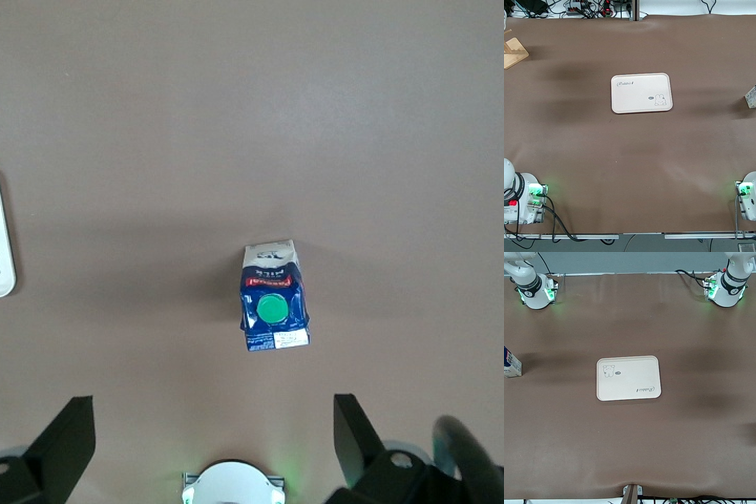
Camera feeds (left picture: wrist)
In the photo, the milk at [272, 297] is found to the right of the gripper.
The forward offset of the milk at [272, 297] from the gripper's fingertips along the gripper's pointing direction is 28 cm.
